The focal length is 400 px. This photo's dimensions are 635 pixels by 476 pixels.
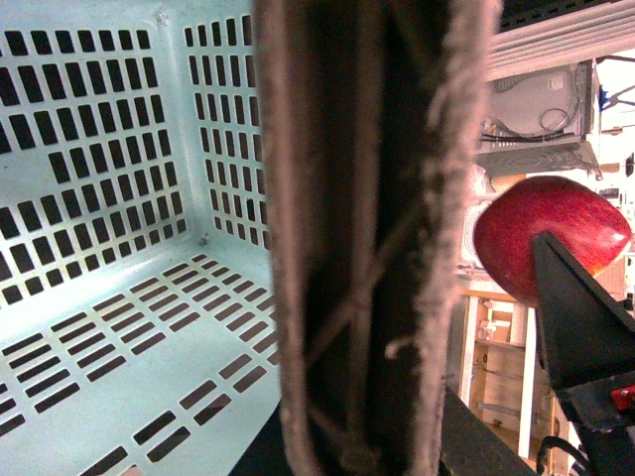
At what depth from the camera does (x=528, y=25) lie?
0.687 metres

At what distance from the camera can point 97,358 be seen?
0.108m
